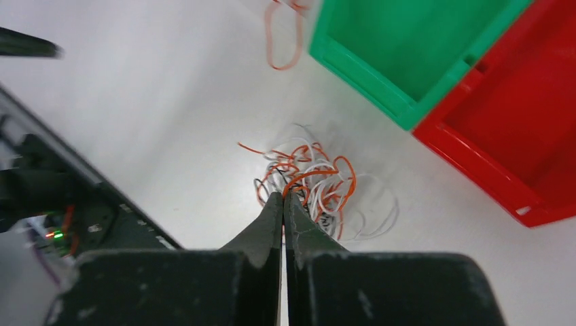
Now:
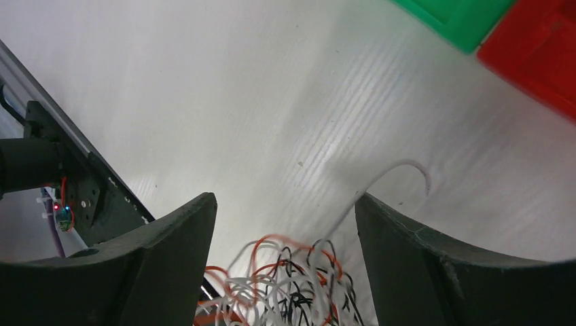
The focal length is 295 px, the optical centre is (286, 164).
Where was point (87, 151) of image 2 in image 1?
[97, 182]
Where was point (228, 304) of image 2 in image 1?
hidden
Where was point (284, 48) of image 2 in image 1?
[296, 115]
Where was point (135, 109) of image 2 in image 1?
[160, 147]
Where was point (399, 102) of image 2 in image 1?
[369, 152]
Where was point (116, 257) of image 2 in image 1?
on the gripper
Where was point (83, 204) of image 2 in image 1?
[91, 228]
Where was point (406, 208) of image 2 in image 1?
[375, 214]
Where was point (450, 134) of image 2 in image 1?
[397, 171]
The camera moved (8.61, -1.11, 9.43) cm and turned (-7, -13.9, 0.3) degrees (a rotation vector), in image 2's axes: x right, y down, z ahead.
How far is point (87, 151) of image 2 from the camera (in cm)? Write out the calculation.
Same point in image 1: (97, 182)
Lens distortion: small
With the camera's turn undone = (97, 182) rotated by (7, 13.9, -0.3) degrees = (186, 146)
Shift in x = 186 - 87 = 99 px
Pixels from centre = 186 - 286 = -100 px
Depth = (focal length * move right - pixels from centre * move ahead) / shift = (295 * 8.61 - (-100) * 9.43) / 99 = (2539.95 - (-943)) / 99 = 3482.95 / 99 = 35.2 cm
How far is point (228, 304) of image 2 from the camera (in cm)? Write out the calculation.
Same point in image 1: hidden, so can't triangulate
Estimated depth ~ 25.9 cm
